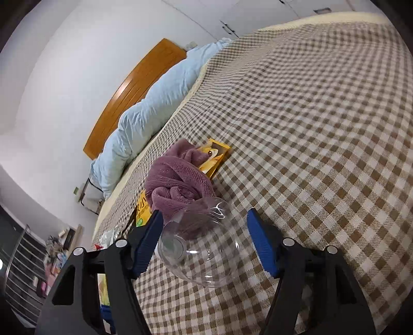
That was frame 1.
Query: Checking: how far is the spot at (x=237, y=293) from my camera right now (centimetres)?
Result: 8.9 centimeters
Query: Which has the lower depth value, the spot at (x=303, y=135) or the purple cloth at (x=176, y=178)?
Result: the spot at (x=303, y=135)
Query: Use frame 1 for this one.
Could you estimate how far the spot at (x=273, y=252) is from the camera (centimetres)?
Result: 6.7 centimeters
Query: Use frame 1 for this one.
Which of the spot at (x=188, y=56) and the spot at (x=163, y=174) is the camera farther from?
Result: the spot at (x=188, y=56)
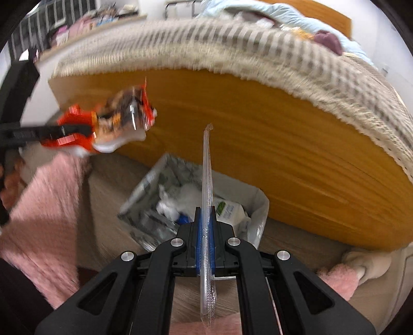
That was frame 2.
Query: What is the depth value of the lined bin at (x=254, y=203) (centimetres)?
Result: 33.0 centimeters
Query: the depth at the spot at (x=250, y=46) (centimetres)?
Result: 12.9 centimeters
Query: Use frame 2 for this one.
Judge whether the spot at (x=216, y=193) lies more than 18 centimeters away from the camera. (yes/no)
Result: yes
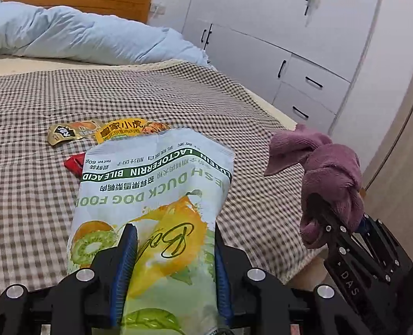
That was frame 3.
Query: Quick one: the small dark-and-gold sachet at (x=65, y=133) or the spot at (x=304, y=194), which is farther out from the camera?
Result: the small dark-and-gold sachet at (x=65, y=133)
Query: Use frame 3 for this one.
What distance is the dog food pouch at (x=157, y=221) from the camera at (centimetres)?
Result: 10.9 centimeters
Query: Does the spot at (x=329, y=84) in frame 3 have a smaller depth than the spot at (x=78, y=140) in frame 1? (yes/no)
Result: yes
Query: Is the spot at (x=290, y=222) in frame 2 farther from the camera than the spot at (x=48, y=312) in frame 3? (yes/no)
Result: yes
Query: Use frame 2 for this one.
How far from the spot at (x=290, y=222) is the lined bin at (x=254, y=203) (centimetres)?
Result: 14.0 centimeters
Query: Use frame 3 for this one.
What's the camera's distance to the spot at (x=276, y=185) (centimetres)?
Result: 48.1 centimeters
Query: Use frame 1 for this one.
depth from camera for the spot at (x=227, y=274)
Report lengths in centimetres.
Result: 10.4 centimeters
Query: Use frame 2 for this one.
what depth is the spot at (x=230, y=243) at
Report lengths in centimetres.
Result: 7.6 centimeters
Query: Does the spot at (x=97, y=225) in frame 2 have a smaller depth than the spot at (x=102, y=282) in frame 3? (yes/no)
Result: no
